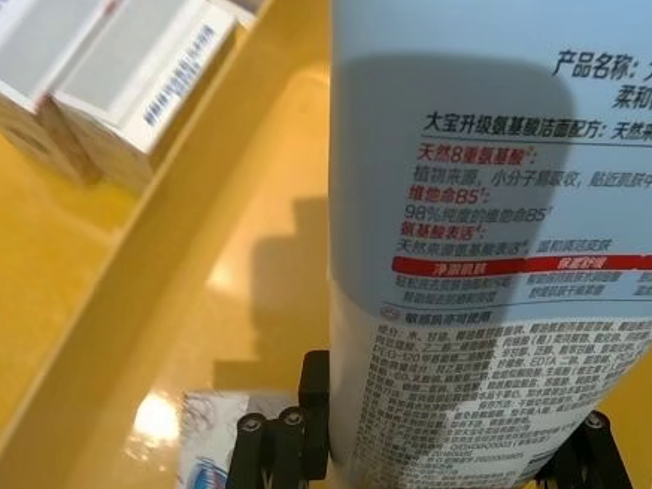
Query: Is the surface at [197, 374] nearer the camera than the surface at [581, 397] is?
Result: No.
Query: what is distance of the pale blue tube near [545, 167] to the camera
Result: 5.9 cm.
Query: 10 cm — is the surface at [503, 185] closer than that to the camera?
Result: Yes.
